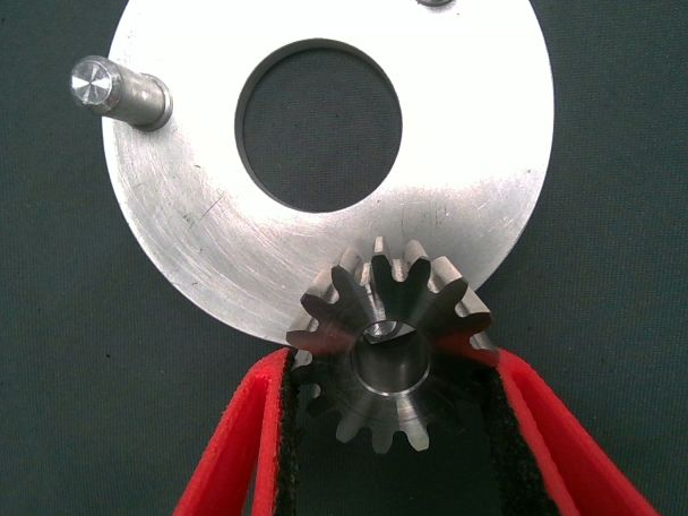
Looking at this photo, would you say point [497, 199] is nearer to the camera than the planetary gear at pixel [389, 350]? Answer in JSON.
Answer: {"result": false}
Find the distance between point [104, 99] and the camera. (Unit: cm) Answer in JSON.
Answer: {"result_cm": 10.7}
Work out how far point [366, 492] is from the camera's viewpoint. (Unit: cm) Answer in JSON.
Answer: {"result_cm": 15.0}
